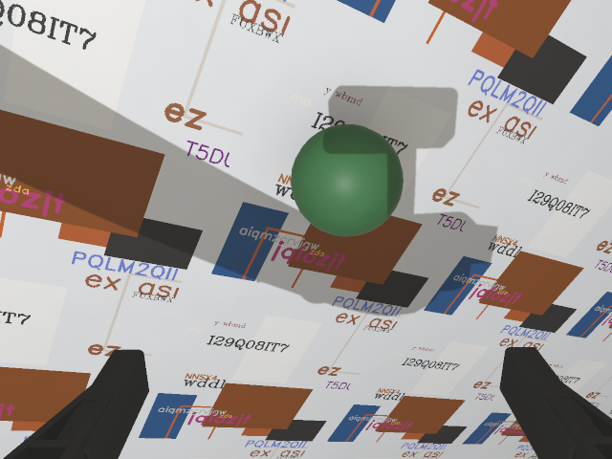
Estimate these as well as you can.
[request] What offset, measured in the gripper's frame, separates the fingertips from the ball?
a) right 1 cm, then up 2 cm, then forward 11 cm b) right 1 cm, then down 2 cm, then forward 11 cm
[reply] a
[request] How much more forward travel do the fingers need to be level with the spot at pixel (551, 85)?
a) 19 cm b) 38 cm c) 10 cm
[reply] a
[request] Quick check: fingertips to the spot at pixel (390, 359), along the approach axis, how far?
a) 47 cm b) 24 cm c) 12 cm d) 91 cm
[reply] b
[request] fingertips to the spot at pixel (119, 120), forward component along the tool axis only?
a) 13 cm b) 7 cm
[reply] a
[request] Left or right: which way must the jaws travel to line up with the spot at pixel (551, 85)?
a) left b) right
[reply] b
